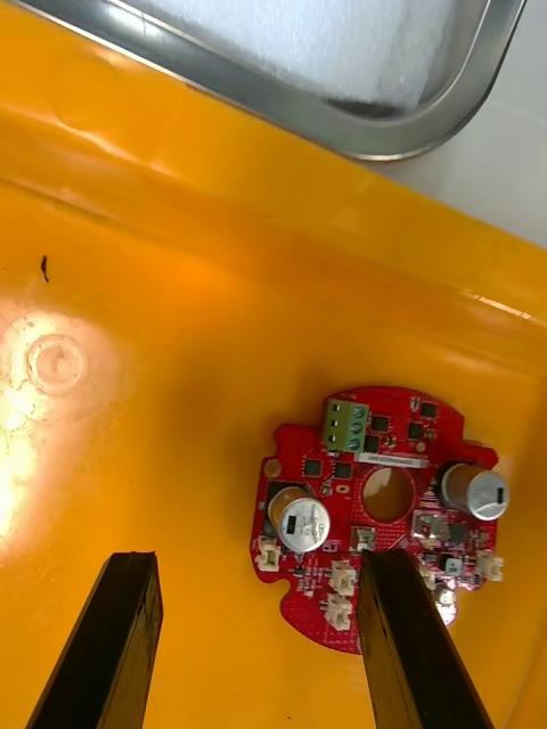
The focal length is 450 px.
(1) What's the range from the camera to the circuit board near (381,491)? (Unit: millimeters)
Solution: 159 millimeters.
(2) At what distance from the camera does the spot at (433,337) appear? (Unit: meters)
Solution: 0.157 meters.
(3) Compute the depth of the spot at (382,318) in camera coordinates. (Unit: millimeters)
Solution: 152 millimeters.
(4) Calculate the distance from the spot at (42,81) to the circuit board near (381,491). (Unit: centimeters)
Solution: 15.0 centimeters.
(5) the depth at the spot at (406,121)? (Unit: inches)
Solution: 4.7 inches.
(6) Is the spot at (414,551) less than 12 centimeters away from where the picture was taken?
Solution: No.
